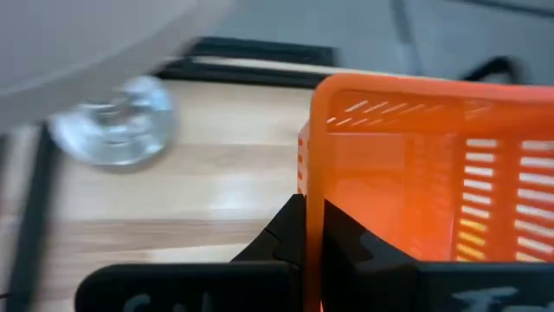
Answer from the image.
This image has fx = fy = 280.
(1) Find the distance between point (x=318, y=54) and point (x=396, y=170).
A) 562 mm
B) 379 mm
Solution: B)
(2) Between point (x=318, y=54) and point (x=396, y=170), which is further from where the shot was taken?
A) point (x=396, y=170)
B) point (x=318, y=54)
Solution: B)
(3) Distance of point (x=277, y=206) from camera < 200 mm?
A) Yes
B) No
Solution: B)
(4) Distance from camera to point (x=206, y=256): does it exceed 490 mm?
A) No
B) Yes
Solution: A)
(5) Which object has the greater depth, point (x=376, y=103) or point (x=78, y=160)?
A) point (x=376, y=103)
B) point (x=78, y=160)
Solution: B)
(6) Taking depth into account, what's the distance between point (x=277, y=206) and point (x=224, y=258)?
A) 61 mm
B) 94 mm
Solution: B)
